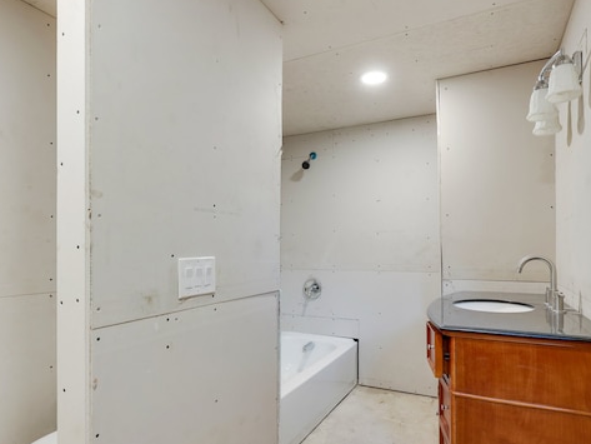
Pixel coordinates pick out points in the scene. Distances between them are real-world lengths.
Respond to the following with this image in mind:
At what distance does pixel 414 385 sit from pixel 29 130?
3143 mm

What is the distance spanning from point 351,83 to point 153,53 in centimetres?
170

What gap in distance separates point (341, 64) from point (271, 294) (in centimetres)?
152

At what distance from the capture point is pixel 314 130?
3584 millimetres

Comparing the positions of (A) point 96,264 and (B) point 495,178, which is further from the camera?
(B) point 495,178

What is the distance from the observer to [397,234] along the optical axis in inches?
125

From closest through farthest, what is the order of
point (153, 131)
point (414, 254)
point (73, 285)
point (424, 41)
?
point (73, 285) < point (153, 131) < point (424, 41) < point (414, 254)

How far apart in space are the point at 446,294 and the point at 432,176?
113 cm

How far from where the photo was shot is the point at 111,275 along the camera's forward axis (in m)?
1.01

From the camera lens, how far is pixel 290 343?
3.38 metres

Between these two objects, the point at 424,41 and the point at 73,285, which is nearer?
the point at 73,285

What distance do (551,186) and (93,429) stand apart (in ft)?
8.44

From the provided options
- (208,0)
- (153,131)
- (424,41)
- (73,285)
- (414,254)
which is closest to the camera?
(73,285)

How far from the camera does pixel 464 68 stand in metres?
2.40

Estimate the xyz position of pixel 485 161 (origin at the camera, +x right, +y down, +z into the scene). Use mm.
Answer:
(1250, -387, 2395)

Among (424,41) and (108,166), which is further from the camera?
(424,41)

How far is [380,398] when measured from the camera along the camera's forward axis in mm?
2930

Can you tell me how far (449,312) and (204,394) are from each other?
1090mm

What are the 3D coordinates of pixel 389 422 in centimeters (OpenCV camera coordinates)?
(67, 143, 251)

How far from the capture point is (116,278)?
1019 mm

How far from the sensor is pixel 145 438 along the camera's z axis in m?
1.07

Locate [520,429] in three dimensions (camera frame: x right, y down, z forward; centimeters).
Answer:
(75, 70, 117)

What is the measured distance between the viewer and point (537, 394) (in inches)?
45.7
